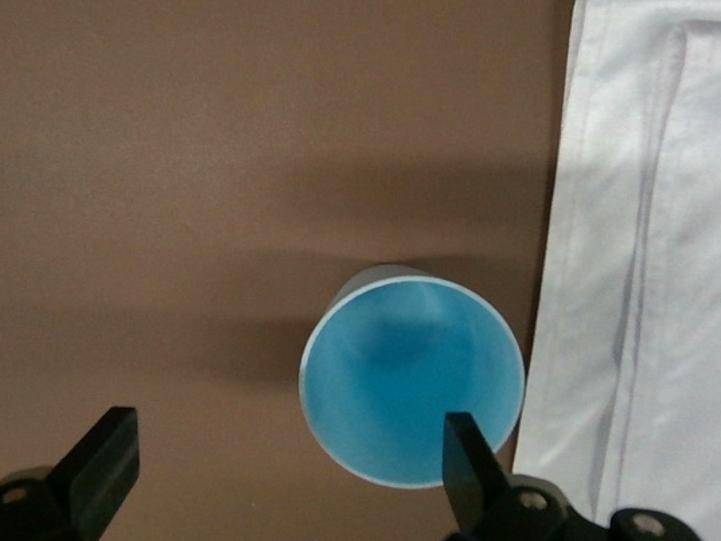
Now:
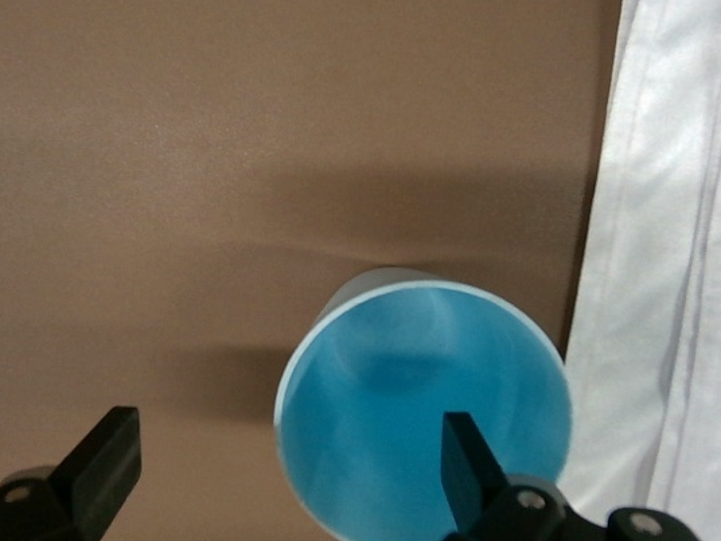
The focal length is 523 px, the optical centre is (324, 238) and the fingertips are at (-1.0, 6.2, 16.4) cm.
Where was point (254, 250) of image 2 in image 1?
[268, 246]
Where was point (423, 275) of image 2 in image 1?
[414, 271]
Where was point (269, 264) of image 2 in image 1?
[281, 258]
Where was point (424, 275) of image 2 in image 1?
[415, 271]
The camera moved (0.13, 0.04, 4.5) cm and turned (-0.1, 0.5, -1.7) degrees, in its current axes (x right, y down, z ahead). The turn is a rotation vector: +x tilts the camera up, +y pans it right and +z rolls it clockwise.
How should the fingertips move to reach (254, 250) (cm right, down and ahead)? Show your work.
Match in image 1: (268, 246)
Lens distortion: small
Without the rotation = (268, 246) rotated by (0.1, -0.5, 1.7) degrees = (263, 243)
Disparity in x = 263 - 254 = 9 px, too small to triangulate
Estimated depth ~ 21.1 cm
Right of the camera = (x - centre x) * depth / focal length = (254 - 324) * 21.1 / 523 = -2.8 cm
Down from the camera = (y - centre y) * depth / focal length = (250 - 238) * 21.1 / 523 = 0.5 cm
Offset = (right, down, depth) - fingertips = (-2.8, 0.5, 21.1) - (-1.0, 6.2, 16.4) = (-1.8, -5.7, 4.7) cm
Would closing now pinch that exact spot? no
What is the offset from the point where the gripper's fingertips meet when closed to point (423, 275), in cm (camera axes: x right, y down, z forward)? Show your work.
Match in image 1: (414, 271)
Lens distortion: small, but the parallax is too slight for a reliable depth
Estimated depth ~ 19.4 cm
Right of the camera = (x - centre x) * depth / focal length = (423 - 324) * 19.4 / 523 = 3.7 cm
Down from the camera = (y - centre y) * depth / focal length = (275 - 238) * 19.4 / 523 = 1.4 cm
Offset = (right, down, depth) - fingertips = (3.7, 1.4, 19.4) - (-1.0, 6.2, 16.4) = (4.7, -4.8, 3.0) cm
Would closing now pinch that exact spot? no
